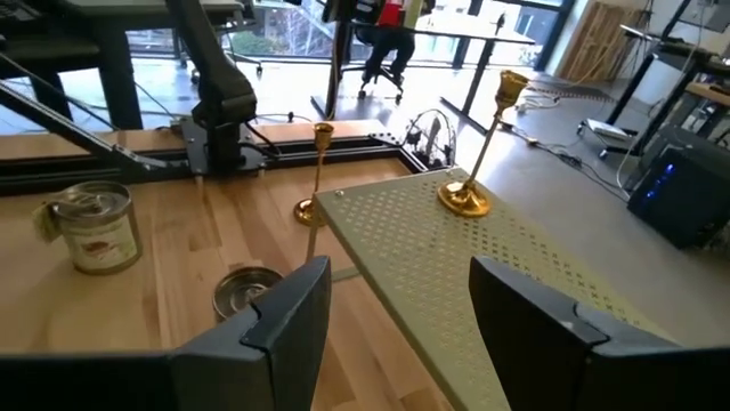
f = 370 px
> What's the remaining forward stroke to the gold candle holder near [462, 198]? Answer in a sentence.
Along the tool axis, the gold candle holder near [462, 198] sits beyond the tool tip by 0.322m.
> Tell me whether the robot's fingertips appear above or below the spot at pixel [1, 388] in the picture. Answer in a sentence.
The robot's fingertips appear above the spot at pixel [1, 388] in the picture.
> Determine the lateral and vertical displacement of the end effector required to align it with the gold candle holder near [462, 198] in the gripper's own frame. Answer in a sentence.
The in-plane displacement from the gripper axis to the gold candle holder near [462, 198] amounts to 0.097m to the right and 0.092m down.
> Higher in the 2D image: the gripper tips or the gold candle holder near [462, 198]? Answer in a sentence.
In the 2D image, the gold candle holder near [462, 198] appears higher than the gripper tips.
